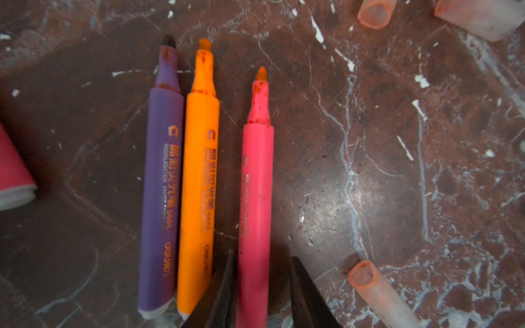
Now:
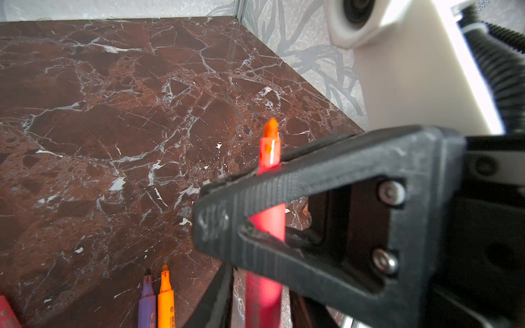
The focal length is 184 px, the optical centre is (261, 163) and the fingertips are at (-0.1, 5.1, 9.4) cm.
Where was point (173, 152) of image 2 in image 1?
out of view
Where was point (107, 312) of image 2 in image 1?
[103, 97]
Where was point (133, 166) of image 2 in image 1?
out of view
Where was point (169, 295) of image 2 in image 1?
[206, 101]
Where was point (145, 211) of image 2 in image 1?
out of view
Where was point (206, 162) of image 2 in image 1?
out of view
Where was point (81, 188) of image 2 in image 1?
out of view
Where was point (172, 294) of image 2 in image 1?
[213, 107]
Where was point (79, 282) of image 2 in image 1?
[50, 23]
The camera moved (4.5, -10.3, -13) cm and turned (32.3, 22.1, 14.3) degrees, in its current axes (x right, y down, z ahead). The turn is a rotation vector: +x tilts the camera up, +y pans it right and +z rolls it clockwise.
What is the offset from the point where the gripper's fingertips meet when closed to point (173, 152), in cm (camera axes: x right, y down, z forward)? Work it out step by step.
In image 1: out of view, so can't triangulate
Estimated depth ≈ 30.1 cm
Right of the camera = (x − centre x) × depth / focal length = (173 − 261) × 30.1 / 184 = -14.4 cm
Down from the camera = (y − centre y) × depth / focal length = (152 − 163) × 30.1 / 184 = -1.8 cm
From the fingertips = (right, down, depth) − fingertips = (-14.4, -1.8, 30.1) − (-0.1, 5.1, 9.4) = (-14.3, -6.9, 20.7) cm
If I closed now, would that point be between the fingertips? no
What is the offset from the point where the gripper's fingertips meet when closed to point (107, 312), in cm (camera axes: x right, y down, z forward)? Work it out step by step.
In image 1: (103, 97)
Lens distortion: small
Without the rotation = (103, 97) rotated by (-32.3, -22.1, -14.3) degrees = (-109, 281)
Disparity in x = -109 − 107 = -216 px
Pixels from centre = -109 − 261 = -370 px
Depth = (focal length × move right − pixels from centre × move ahead) / disparity = (184 × 4.5 − (-370) × (-13)) / (-216) = (828 − 4810) / (-216) = -3982 / (-216) = 18.4 cm
Right of the camera ≈ -15.4 cm
Down from the camera ≈ 14.0 cm
From the fingertips = (right, down, depth) − fingertips = (-15.4, 14.0, 18.4) − (-0.1, 5.1, 9.4) = (-15.3, 8.9, 9.0) cm
If I closed now, would that point be between the fingertips? no
